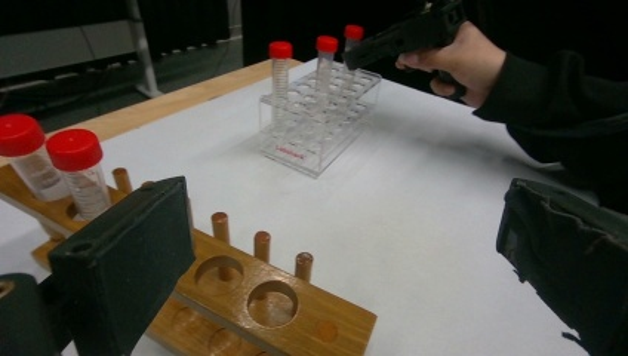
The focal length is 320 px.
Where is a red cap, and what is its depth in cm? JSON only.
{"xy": [22, 137], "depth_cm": 15.2}
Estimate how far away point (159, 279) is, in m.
0.073
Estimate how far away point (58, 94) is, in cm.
168.1
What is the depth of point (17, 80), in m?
1.660
